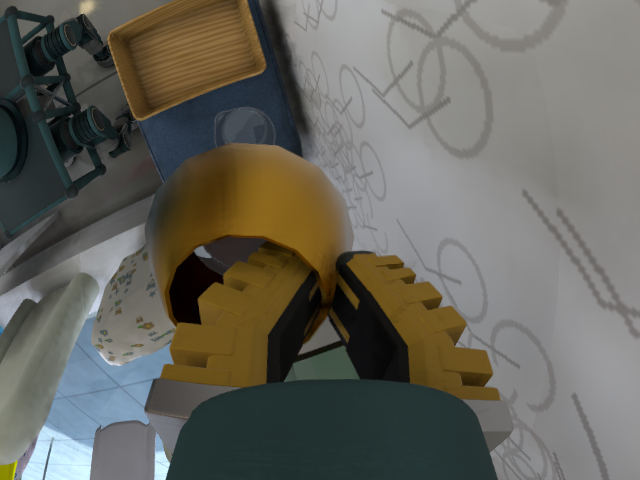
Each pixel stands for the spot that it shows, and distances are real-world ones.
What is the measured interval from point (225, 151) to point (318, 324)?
0.075 meters

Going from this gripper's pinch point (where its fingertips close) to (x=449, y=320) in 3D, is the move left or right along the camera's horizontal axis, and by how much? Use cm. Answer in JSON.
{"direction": "right", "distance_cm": 3.6}

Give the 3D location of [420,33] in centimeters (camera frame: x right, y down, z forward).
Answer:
(7.0, -14.4, 17.1)

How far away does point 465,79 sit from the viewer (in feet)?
0.502

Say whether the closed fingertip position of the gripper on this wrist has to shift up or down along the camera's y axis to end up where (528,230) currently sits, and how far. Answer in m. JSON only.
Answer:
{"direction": "up", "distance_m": 0.027}

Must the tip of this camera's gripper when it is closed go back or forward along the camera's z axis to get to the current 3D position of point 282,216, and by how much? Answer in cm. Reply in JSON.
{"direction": "back", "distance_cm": 1.8}

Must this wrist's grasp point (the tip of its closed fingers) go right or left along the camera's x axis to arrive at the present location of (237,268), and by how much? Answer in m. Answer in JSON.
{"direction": "left", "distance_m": 0.029}

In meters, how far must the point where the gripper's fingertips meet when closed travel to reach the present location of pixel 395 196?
0.258

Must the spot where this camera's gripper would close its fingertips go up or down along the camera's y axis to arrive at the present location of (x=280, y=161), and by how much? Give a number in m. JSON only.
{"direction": "up", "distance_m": 0.051}

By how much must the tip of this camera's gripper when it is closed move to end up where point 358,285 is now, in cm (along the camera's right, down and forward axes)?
(1.0, -0.6, -1.7)

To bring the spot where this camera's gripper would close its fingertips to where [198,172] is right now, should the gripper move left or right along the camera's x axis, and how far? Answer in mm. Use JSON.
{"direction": "left", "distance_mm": 49}

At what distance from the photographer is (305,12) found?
385 millimetres

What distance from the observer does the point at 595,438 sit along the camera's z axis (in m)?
0.104

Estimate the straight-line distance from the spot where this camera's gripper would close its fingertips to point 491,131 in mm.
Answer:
134

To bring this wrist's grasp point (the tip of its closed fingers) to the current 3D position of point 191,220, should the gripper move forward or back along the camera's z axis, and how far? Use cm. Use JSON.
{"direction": "back", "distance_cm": 2.3}

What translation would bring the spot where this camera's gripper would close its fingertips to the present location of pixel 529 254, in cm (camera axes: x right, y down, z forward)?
(12.3, -1.2, 3.7)

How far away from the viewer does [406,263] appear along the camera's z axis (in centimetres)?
39.3

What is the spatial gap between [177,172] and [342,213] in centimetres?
7.1

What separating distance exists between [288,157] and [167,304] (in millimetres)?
72

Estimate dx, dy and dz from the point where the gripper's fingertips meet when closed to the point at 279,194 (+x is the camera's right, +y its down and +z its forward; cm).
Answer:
(-1.7, -3.7, -1.3)
